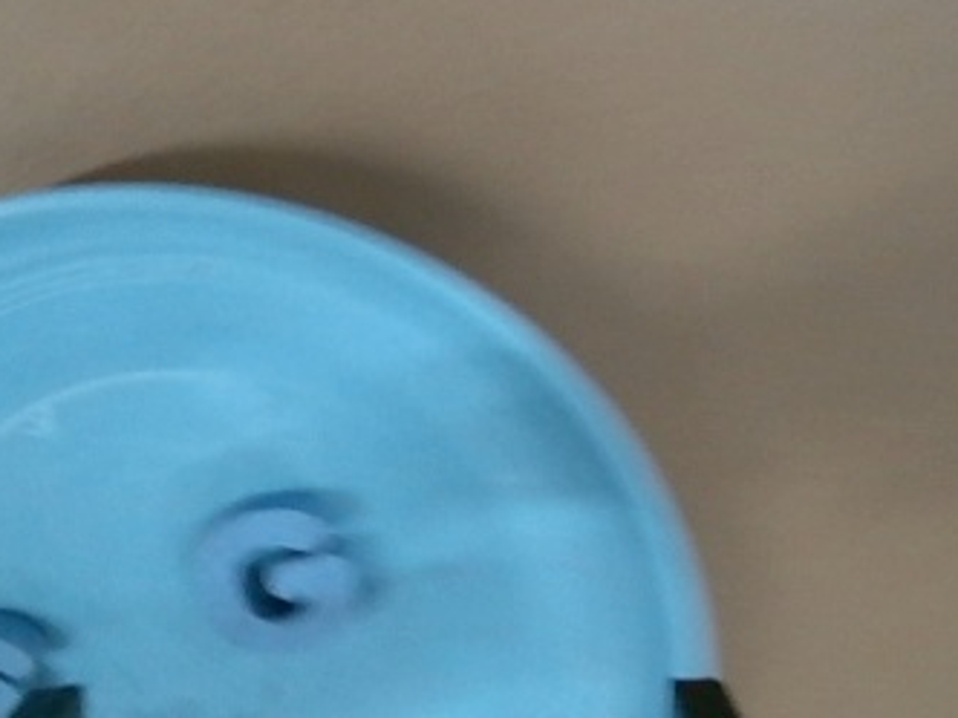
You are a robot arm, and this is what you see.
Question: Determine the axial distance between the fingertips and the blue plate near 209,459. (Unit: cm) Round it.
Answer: 6 cm.

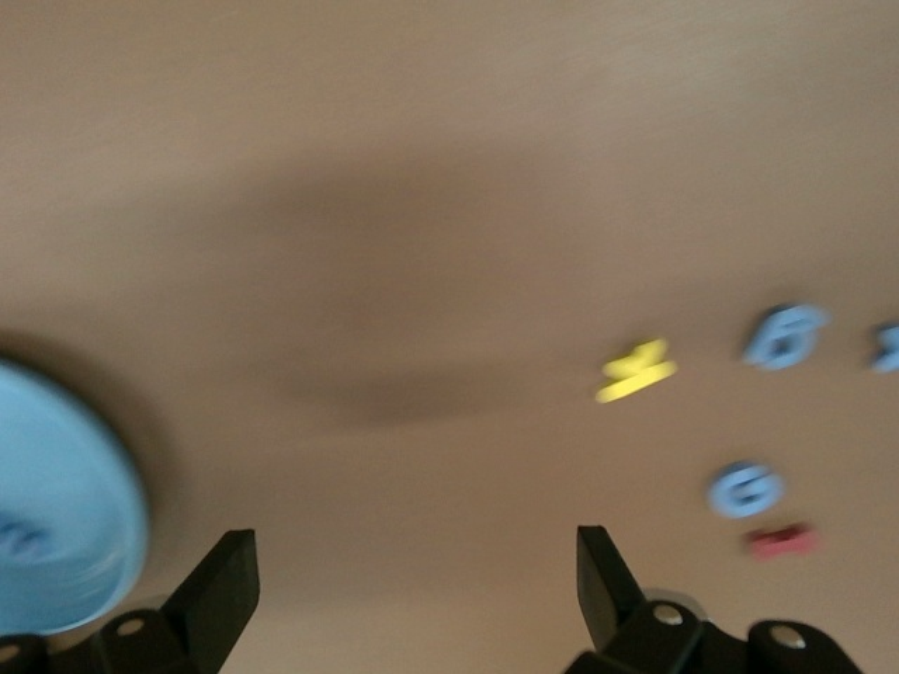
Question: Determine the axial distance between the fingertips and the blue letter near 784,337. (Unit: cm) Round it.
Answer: 11 cm.

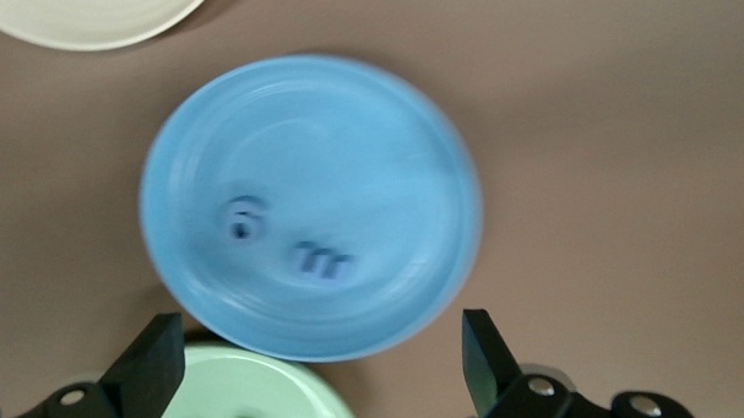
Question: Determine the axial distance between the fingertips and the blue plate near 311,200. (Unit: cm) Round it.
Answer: 14 cm.

